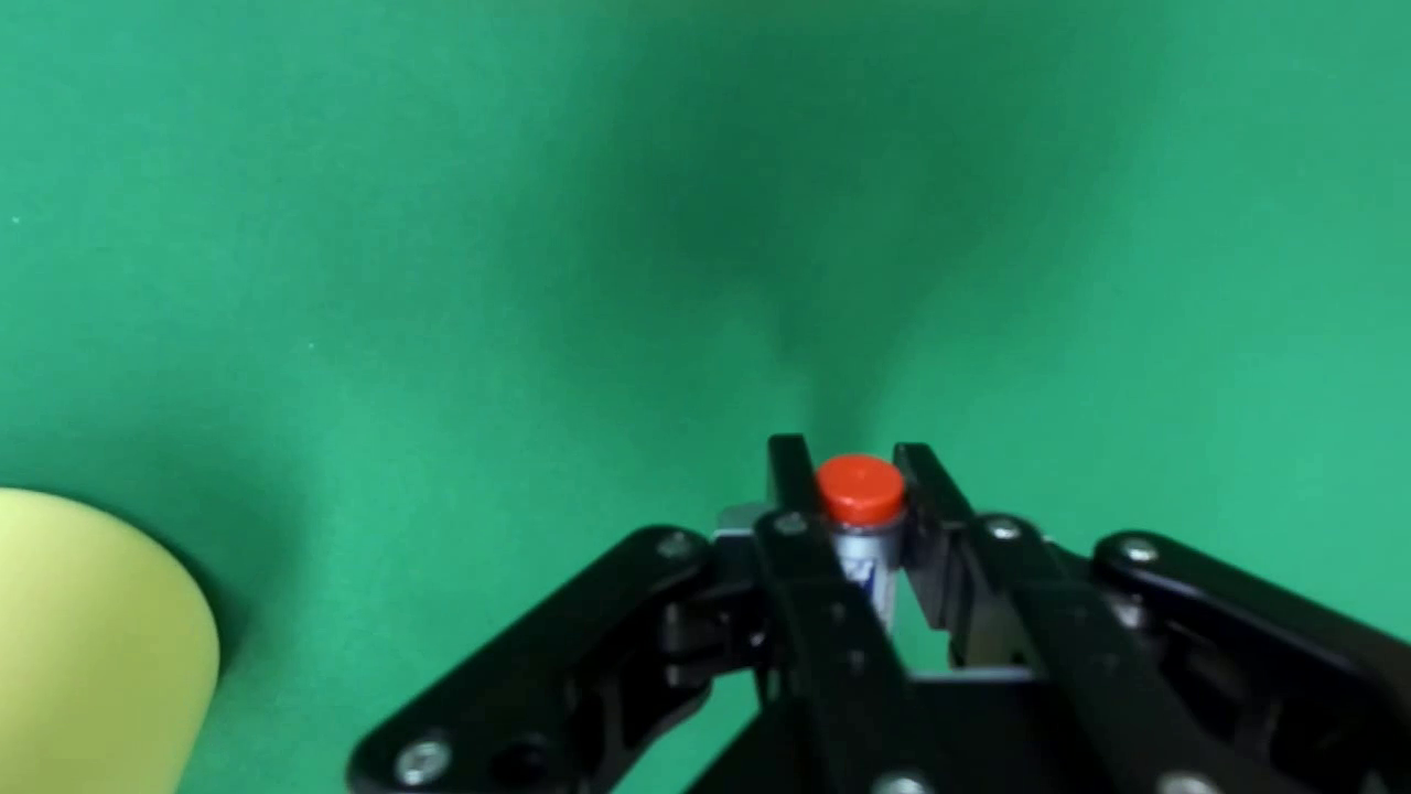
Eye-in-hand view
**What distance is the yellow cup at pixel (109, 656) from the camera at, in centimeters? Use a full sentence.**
Seen from the camera, the yellow cup at pixel (109, 656) lies at a depth of 15.4 cm.

